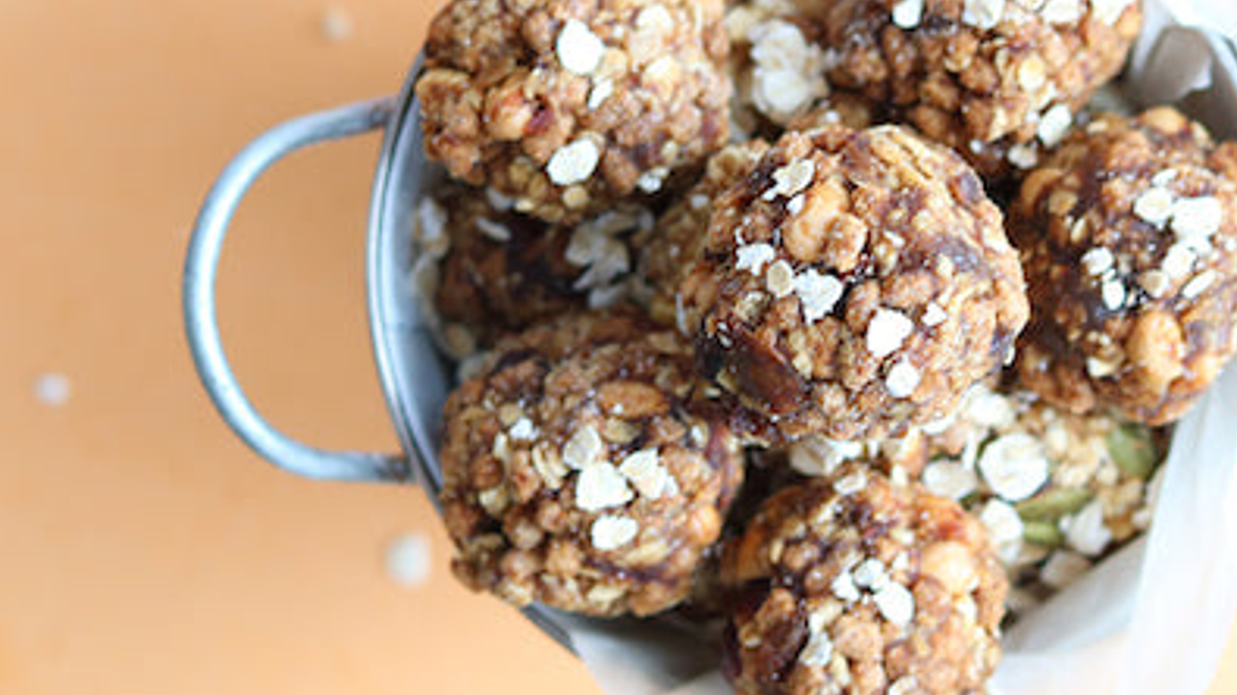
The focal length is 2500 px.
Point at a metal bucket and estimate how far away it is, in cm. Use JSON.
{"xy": [427, 364], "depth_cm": 35.1}
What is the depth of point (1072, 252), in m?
0.320
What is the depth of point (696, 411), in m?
0.321
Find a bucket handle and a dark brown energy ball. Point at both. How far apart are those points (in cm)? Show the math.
Bucket handle: pixel (208, 298), depth ~ 32.2 cm
Dark brown energy ball: pixel (853, 283), depth ~ 29.5 cm
Offset in the image plane ~ 8.3 cm
Depth offset = 32.2 - 29.5 = 2.7 cm
Straight-line distance = sqrt(offset in the image plane**2 + depth offset**2) = sqrt(8.3**2 + 2.7**2) = 8.7 cm
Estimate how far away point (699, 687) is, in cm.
34.7
